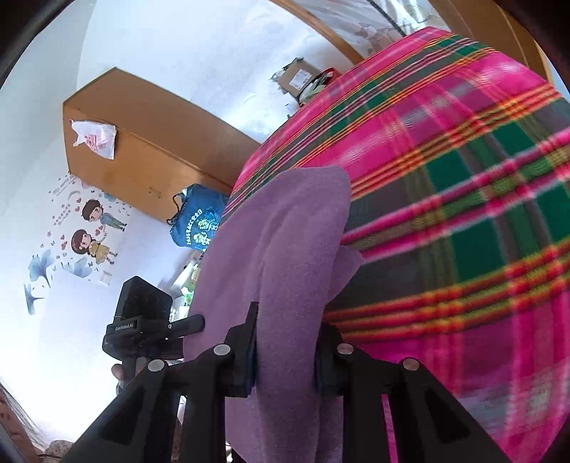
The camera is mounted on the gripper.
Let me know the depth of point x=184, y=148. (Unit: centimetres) 111.8 centimetres
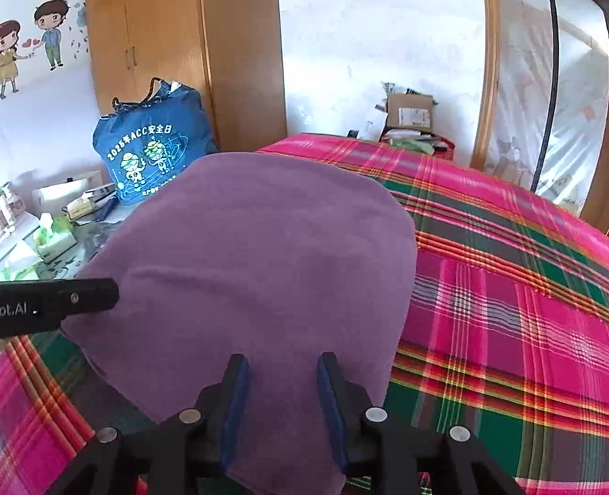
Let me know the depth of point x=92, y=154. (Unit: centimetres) 117.0 centimetres
